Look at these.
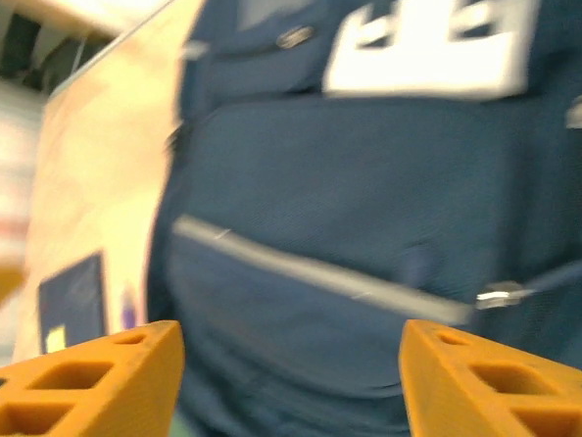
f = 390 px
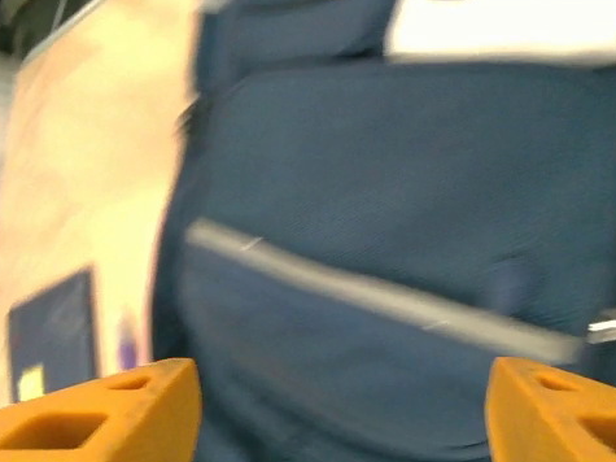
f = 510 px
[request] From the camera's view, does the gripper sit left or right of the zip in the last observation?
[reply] left
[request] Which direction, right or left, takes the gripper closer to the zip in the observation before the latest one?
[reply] right
